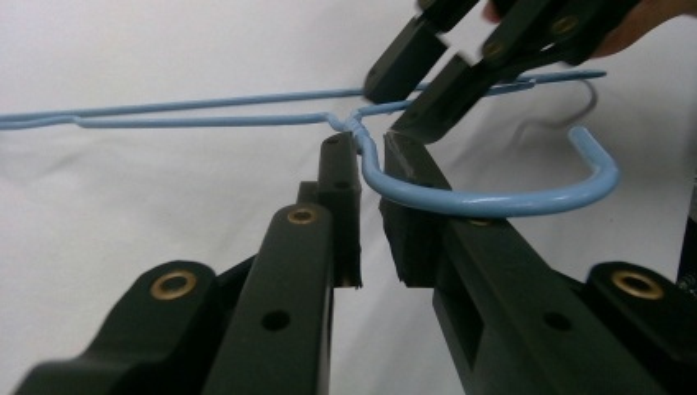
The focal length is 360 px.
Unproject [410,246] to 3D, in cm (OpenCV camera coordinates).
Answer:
(1.5, 1.2, 8.6)

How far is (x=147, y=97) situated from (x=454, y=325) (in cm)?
23.7

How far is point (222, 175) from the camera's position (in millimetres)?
198

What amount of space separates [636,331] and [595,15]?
0.106m

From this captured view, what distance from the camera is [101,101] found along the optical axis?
0.227m

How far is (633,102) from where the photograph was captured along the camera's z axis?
25.2cm

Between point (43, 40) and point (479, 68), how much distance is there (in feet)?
1.010

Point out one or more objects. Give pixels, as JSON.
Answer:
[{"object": "blue wire hanger", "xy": [204, 122]}]

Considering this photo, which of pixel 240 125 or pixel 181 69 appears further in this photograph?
pixel 181 69

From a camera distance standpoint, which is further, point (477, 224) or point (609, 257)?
point (609, 257)

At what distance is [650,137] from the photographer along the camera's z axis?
232 millimetres

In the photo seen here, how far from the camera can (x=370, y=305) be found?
16.1cm

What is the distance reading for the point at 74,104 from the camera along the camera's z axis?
224 millimetres

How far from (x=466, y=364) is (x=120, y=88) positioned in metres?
0.263

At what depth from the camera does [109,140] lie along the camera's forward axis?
0.209m

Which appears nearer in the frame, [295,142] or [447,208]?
[447,208]

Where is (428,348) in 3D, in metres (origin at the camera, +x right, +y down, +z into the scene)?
(0.034, 0.064, 0.152)

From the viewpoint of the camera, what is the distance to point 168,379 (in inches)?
1.84
